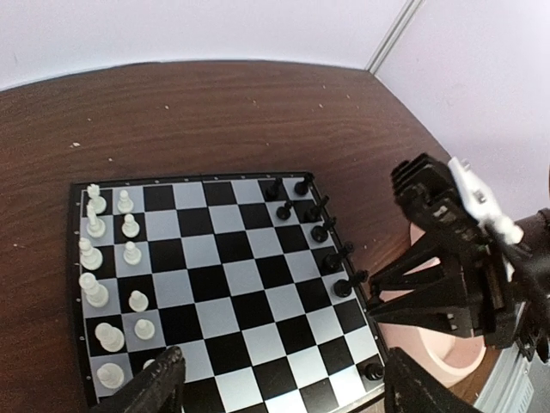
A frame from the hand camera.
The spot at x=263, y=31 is 55 millimeters above the table.
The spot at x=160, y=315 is 17 millimeters above the table.
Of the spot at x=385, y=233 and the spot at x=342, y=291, the spot at x=342, y=291 is higher.
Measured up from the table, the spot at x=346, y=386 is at 16 millimeters.
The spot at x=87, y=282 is 54 millimeters above the table.
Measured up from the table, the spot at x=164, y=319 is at 17 millimeters.
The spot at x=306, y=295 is 17 millimeters above the table.
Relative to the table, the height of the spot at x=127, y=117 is 0 millimeters.
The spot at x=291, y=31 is 63 millimeters above the table.
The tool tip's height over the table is 157 millimeters.
